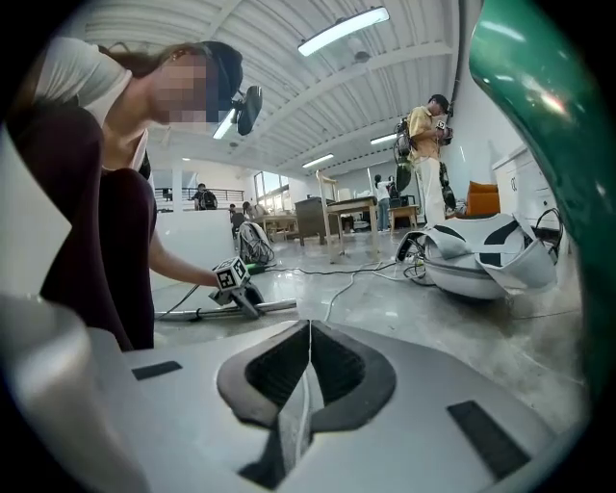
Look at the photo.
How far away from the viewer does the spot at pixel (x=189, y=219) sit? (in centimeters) Depth: 107.6 cm.
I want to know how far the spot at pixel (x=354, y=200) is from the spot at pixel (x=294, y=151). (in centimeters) They're about 448.1 cm apart.
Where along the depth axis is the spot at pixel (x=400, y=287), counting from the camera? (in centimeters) The depth is 50.6 cm.
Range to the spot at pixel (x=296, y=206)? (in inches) About 95.4 in from the camera.
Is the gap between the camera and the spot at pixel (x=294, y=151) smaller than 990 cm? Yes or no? yes
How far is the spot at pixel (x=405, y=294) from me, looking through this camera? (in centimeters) Approximately 45.0 cm.
